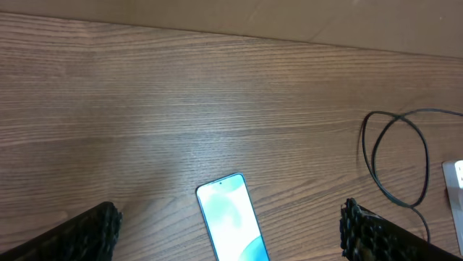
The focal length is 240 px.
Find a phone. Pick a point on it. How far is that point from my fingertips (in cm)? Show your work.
Where the fingertips would meet: pixel (229, 214), depth: about 9.5 cm
Phone: pixel (234, 229), depth: about 34.6 cm
Ahead = object depth - fingertip depth = 34.6 - 9.5 = 25.1 cm
Right of the fingertips: about 0.4 cm
Down from the fingertips: about 11.1 cm
Straight-line distance = sqrt(ahead^2 + right^2 + down^2) = sqrt(25.1^2 + 0.4^2 + 11.1^2) = 27.4 cm
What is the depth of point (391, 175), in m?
0.476
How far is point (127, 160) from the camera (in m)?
0.320
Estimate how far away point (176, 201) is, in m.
0.333
